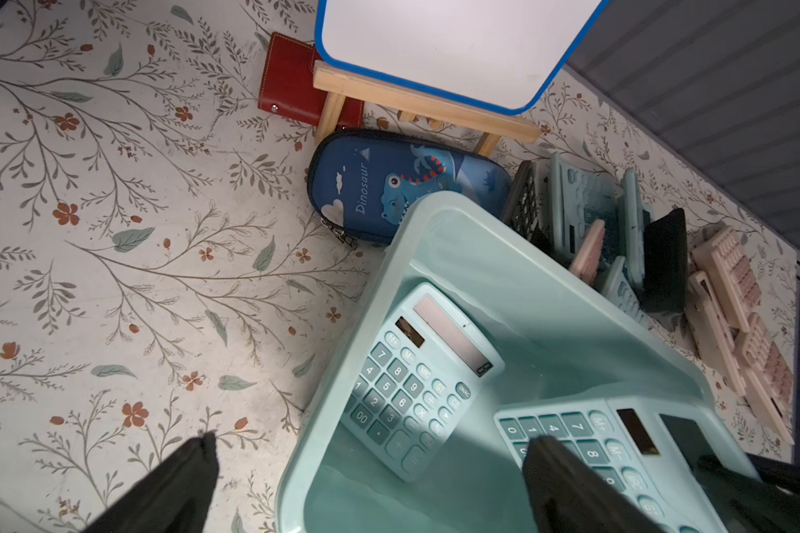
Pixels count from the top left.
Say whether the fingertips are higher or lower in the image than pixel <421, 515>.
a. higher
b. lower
a
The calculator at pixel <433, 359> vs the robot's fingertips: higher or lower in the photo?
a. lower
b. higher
b
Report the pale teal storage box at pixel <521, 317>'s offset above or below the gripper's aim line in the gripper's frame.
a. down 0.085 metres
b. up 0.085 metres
a
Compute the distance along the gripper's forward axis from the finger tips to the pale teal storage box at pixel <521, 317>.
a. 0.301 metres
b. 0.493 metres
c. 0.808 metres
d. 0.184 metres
d
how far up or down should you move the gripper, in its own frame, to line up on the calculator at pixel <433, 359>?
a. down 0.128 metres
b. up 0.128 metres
a
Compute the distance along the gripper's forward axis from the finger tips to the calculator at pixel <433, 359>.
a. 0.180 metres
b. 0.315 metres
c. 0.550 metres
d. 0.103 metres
a
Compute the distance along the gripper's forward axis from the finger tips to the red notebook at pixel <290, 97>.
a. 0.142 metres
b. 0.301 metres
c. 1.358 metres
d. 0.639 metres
b
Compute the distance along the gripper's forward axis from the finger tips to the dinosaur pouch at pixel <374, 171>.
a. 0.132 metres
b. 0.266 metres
b
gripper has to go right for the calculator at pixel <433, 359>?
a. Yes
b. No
a
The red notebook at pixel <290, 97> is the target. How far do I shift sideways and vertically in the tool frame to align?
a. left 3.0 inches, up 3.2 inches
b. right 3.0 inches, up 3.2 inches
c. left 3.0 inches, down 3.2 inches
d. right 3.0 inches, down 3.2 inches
a
